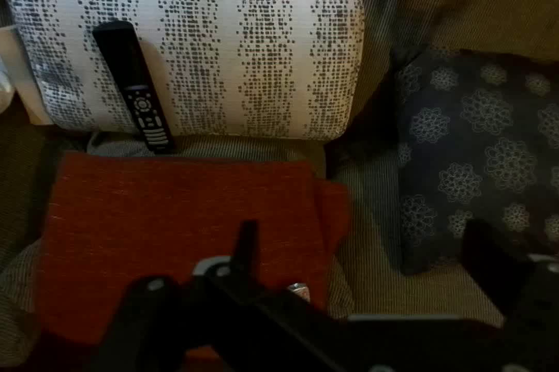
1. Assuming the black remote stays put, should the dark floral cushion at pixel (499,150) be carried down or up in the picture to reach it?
up
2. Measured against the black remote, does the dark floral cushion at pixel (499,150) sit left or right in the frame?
right
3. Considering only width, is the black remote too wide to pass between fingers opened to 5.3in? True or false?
False
